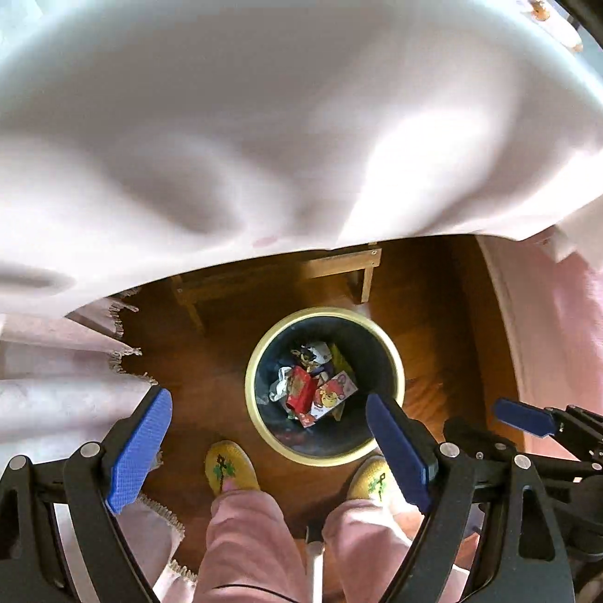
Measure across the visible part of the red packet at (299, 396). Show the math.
Real size ≈ 7.9 cm
Edges: (295, 412), (306, 372)
Size in pixels = √((306 − 295)² + (412 − 372)²) = 41 px
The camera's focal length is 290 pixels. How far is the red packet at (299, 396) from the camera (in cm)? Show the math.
Distance from the camera = focal length × real size / size in pixels = 290 × 7.9 / 41 = 55.9 cm
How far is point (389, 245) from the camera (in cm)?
65.2
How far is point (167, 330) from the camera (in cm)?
63.4
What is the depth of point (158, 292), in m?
0.652
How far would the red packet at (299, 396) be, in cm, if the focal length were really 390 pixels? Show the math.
Distance from the camera = focal length × real size / size in pixels = 390 × 7.9 / 41 = 75.1 cm
